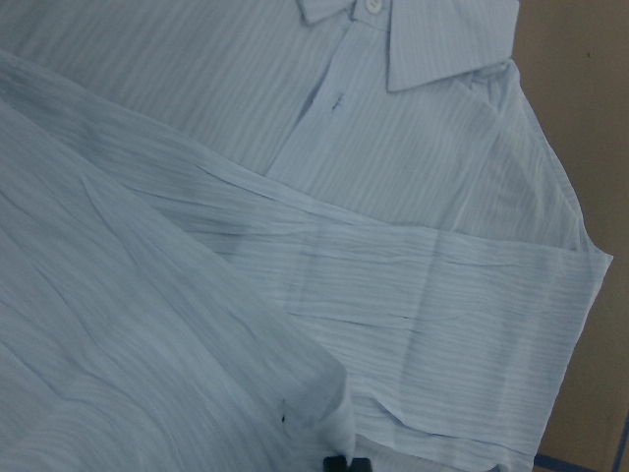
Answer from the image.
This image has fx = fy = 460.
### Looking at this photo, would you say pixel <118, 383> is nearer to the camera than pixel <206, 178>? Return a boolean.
True

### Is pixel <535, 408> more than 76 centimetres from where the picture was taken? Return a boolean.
False

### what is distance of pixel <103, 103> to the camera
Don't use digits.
Twenty-one centimetres

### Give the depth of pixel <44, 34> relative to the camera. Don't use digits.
Twenty centimetres

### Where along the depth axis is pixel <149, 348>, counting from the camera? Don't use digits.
Twenty centimetres

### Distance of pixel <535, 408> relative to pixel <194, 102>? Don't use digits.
Thirty-two centimetres

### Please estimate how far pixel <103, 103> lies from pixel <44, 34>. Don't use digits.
Four centimetres

